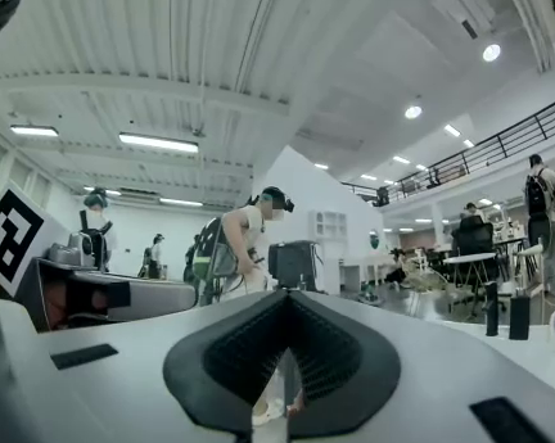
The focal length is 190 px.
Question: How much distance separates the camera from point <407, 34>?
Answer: about 8.6 ft

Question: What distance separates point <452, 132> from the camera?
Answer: about 14.7 ft

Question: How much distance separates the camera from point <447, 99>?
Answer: about 13.0 ft

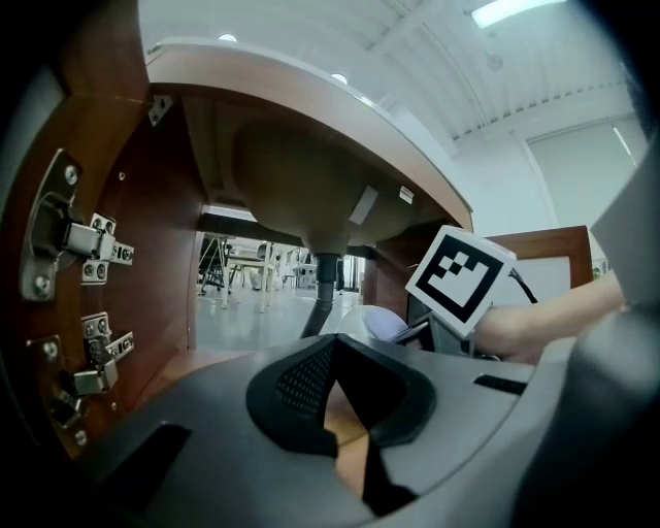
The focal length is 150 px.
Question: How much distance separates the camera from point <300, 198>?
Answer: about 0.7 ft

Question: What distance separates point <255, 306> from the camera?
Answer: about 4.4 ft

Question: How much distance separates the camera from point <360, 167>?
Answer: about 0.6 ft

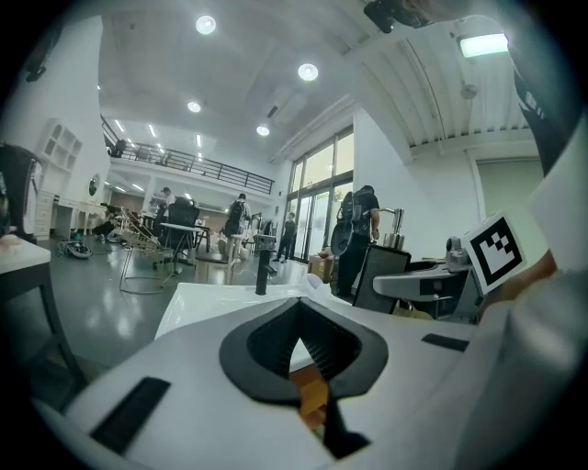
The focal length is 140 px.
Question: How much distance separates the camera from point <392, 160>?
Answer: about 7.2 ft

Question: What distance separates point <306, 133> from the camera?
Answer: about 14.5 ft

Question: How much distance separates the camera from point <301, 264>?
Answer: about 13.7 ft

